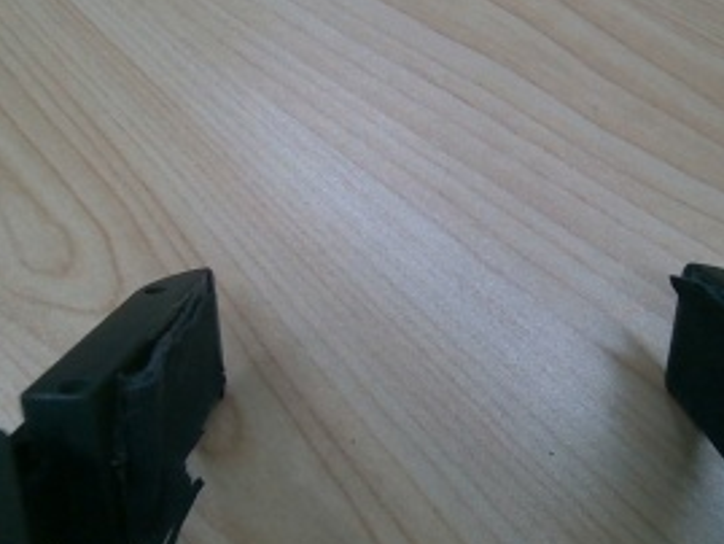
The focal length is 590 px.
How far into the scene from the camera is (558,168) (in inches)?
5.26

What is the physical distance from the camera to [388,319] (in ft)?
0.401

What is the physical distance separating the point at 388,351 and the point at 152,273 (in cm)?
5.5

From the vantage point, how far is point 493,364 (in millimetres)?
117

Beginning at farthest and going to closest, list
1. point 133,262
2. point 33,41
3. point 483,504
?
point 33,41, point 133,262, point 483,504

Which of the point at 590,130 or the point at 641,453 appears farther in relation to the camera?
the point at 590,130

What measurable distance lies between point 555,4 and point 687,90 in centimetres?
4.2

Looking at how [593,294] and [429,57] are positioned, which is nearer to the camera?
[593,294]

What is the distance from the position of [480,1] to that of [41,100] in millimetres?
118

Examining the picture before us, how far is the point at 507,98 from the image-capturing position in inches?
5.61

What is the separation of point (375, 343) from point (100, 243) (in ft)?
0.217

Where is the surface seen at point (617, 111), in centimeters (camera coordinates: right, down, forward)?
(6.2, -3.9, 13.8)

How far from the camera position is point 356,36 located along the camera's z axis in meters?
0.155

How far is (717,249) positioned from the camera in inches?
4.86

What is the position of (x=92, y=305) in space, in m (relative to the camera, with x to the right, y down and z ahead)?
(-0.057, 0.007, 0.128)

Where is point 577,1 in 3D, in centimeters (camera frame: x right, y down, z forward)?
(5.8, -7.3, 15.3)

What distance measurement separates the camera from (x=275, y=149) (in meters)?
0.141

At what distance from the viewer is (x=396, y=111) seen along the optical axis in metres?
0.144

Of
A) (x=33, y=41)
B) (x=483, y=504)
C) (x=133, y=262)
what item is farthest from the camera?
(x=33, y=41)

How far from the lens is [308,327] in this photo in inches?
4.86

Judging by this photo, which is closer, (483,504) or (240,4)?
(483,504)

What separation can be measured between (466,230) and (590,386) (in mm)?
42
